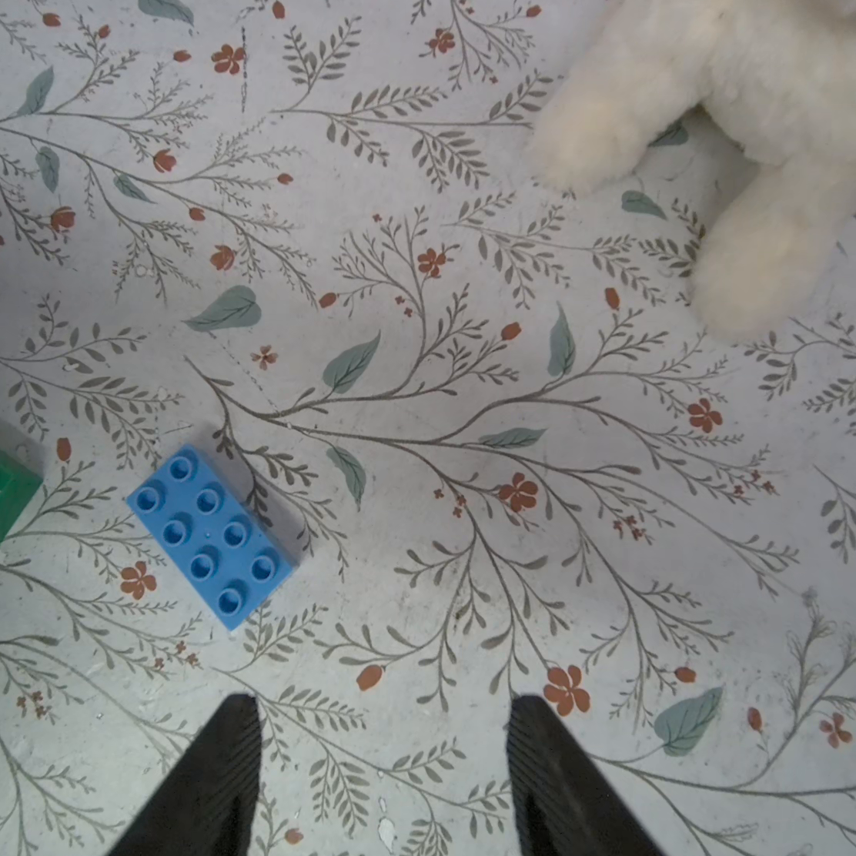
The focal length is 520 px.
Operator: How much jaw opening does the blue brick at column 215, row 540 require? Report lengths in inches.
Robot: 1.3
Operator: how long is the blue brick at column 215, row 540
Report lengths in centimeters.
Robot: 6.4
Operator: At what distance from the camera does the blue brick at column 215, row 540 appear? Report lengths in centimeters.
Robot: 20.1
